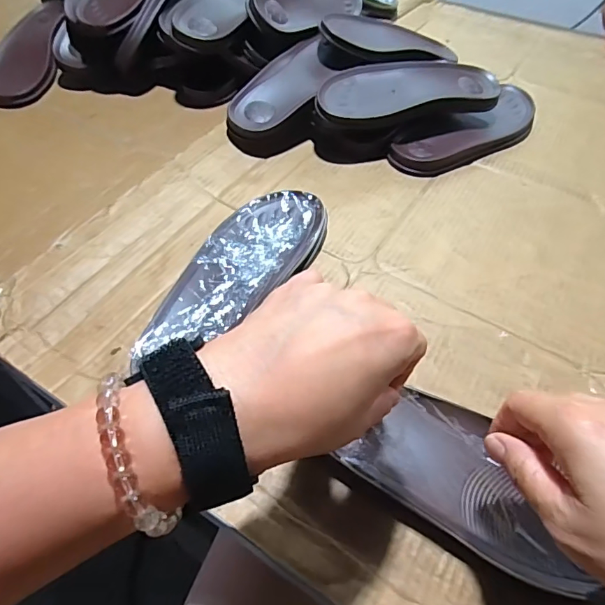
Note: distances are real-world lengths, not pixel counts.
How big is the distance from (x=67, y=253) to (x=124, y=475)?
345 millimetres

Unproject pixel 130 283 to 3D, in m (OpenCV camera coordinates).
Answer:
(-0.164, -0.019, 0.442)

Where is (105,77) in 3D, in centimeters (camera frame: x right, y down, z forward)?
(-27.2, -31.0, 62.6)

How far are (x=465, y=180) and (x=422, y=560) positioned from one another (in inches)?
16.57

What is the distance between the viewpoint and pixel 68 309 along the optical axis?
41.8cm

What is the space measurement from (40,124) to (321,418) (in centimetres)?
58.9

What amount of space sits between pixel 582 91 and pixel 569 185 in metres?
0.253

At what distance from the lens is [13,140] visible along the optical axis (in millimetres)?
568

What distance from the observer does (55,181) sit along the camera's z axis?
520mm

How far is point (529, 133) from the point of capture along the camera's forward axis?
24.59 inches

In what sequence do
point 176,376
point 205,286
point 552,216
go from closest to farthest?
point 176,376 < point 205,286 < point 552,216

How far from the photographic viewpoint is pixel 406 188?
540 millimetres

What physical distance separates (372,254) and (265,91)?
265mm

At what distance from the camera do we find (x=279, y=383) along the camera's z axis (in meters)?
0.180

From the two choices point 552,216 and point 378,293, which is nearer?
point 378,293

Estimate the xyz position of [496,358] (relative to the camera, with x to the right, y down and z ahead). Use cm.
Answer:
(16.6, 4.7, 39.7)

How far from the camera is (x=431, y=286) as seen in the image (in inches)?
17.42

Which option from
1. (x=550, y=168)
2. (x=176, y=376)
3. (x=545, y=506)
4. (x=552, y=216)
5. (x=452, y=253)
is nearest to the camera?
(x=176, y=376)

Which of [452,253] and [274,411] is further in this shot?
[452,253]

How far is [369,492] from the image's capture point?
0.334m

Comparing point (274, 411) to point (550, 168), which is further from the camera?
point (550, 168)

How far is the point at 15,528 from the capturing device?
6.27 inches

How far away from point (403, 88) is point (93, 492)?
57.4cm
